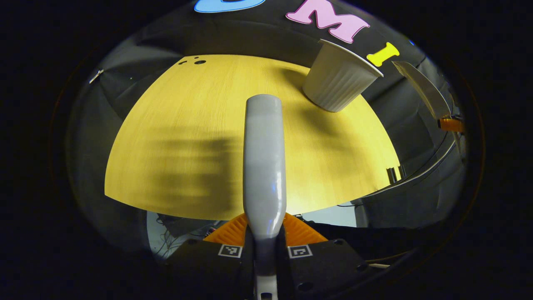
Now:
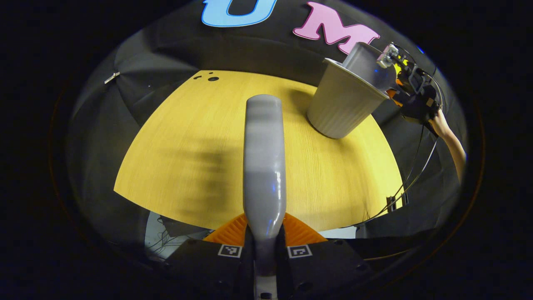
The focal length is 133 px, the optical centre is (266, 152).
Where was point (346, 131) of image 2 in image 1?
[343, 104]
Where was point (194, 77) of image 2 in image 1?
[179, 63]
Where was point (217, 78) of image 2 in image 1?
[204, 61]
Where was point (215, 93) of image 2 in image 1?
[203, 77]
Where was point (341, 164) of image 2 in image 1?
[341, 139]
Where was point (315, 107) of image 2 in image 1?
[311, 84]
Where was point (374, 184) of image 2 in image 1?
[373, 159]
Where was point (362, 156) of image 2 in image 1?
[358, 132]
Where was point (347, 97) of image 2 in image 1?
[344, 74]
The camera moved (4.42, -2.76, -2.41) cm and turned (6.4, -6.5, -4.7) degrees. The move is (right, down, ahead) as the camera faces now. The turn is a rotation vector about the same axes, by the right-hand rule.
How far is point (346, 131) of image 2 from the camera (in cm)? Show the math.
Same point in image 1: (343, 104)
Lens distortion: too large to triangulate
Depth ≈ 38.2 cm
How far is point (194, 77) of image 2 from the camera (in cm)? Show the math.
Same point in image 1: (179, 63)
Lens distortion: too large to triangulate
Depth ≈ 53.0 cm
